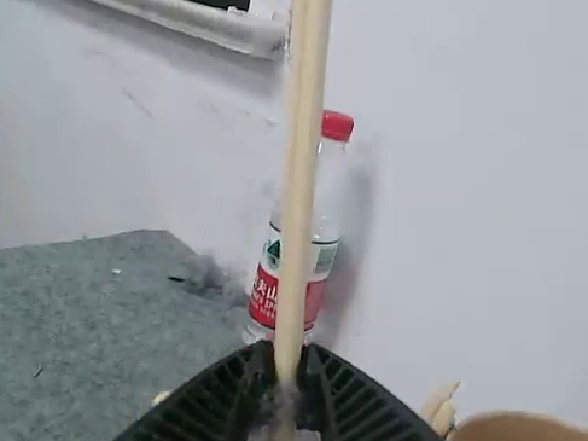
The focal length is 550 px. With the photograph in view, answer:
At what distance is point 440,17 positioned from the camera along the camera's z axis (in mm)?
438

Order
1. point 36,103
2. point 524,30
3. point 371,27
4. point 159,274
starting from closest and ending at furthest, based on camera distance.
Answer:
point 524,30
point 371,27
point 159,274
point 36,103

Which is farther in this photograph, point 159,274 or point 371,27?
point 159,274

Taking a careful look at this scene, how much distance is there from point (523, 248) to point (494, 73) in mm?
134

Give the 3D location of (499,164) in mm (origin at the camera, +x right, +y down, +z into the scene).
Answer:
(158, -43, 420)

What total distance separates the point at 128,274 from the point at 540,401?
0.405 m

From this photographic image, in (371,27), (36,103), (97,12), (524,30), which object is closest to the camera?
(524,30)

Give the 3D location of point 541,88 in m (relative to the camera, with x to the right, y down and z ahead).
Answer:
(0.177, -0.094, 0.393)

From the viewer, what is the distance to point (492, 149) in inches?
16.66

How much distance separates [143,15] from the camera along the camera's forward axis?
65.3cm

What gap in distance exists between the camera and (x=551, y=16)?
383mm

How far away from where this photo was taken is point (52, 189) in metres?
0.902

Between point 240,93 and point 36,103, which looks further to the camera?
point 36,103

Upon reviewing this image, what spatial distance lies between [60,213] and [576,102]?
76.9 centimetres

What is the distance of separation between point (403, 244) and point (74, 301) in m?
0.309

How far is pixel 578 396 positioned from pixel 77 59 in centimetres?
74.1

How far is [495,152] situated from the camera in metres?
0.421

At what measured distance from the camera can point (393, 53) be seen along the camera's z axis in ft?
1.535

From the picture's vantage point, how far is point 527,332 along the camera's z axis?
0.411 m

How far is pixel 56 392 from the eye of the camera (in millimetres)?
406

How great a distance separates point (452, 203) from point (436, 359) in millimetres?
134

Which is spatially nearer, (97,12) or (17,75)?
(97,12)

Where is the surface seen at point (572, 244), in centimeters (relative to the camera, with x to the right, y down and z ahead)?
(19.9, 1.7, 38.7)
